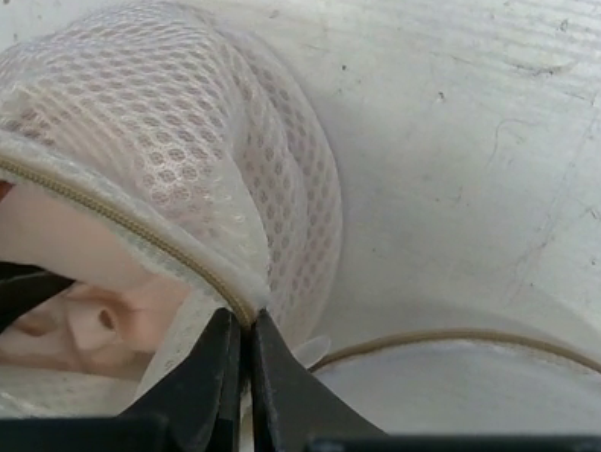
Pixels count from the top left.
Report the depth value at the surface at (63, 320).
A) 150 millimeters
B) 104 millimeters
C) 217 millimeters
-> C
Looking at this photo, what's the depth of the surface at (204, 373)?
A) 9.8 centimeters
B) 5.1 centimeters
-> A
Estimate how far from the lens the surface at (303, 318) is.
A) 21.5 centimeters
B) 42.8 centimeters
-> A
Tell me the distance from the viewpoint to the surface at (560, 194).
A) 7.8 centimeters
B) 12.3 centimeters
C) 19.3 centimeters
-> C
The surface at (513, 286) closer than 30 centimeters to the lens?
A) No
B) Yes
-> B
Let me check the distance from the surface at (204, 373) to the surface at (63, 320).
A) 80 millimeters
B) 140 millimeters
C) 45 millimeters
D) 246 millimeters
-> B
